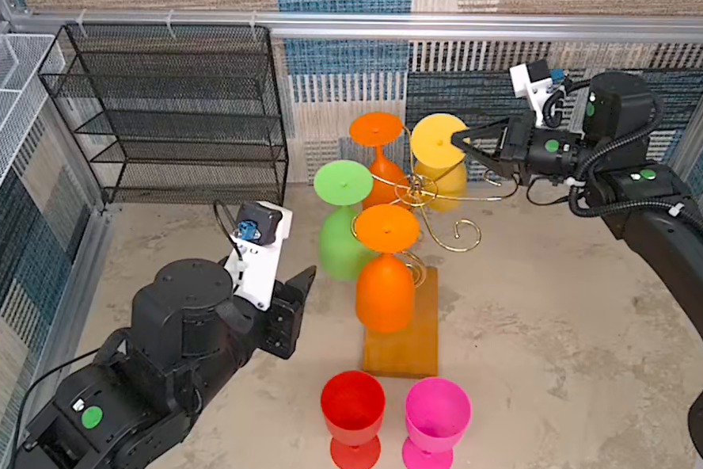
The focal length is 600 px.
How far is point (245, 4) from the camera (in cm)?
96.4
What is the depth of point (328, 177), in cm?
77.1
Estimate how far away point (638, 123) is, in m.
0.637
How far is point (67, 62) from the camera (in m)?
0.952
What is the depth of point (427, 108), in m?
1.143
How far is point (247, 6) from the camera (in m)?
0.966
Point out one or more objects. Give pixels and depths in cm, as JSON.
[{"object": "pink wine glass", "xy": [439, 411], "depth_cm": 81.3}, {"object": "red wine glass", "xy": [351, 399], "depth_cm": 77.7}, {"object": "black mesh shelf", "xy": [163, 101], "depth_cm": 110.8}]
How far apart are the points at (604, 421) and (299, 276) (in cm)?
59.4
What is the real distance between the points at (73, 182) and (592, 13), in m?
1.007
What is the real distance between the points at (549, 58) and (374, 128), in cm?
41.8
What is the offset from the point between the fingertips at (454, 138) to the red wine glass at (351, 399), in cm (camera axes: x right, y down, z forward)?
-13.4, 33.7, 0.4
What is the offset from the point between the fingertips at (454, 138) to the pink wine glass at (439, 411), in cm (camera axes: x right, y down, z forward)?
-1.4, 36.2, 3.9
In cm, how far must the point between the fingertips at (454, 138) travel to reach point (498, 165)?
7.7
